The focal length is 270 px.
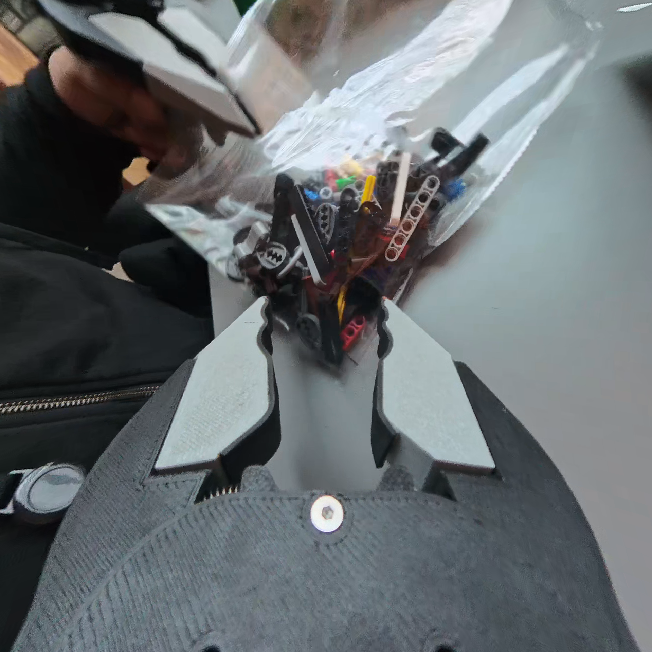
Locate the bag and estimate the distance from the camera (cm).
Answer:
(405,98), 20.6 cm

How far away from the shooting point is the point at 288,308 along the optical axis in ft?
0.514

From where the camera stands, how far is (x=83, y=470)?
15.6 cm

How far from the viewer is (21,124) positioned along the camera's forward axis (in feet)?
0.725

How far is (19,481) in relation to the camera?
14.1cm

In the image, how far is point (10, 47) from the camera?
525 mm

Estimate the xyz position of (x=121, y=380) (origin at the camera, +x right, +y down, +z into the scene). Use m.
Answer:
(-0.137, 0.036, 0.183)

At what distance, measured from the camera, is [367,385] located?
15.1cm

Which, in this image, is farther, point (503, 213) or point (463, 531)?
point (503, 213)

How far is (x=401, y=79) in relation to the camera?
0.700 feet

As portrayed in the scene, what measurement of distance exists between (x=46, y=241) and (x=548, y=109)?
38.4 centimetres

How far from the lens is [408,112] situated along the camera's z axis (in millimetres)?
201

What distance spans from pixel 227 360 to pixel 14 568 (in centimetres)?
16.3

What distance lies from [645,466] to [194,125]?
0.288 m

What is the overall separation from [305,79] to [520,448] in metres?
0.221

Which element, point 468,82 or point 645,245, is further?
point 468,82

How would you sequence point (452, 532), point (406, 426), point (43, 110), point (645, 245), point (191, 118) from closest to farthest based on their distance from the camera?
point (452, 532) < point (406, 426) < point (645, 245) < point (191, 118) < point (43, 110)

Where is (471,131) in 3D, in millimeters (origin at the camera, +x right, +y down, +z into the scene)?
(95, -127, 179)
